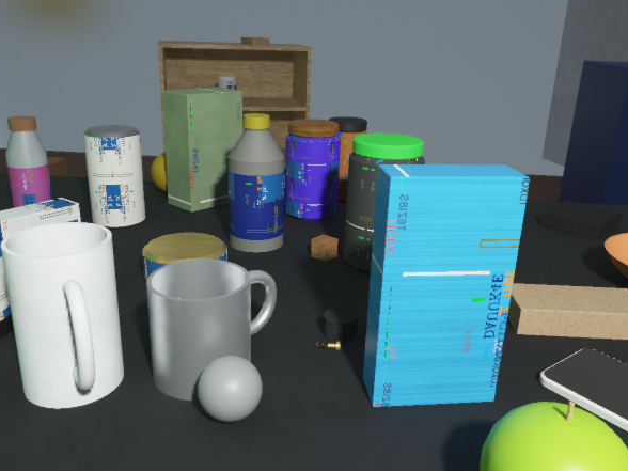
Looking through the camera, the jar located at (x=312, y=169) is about 75.9 cm away.
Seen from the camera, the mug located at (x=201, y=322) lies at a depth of 38.9 cm.
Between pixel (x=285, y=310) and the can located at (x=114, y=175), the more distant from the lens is the can located at (x=114, y=175).
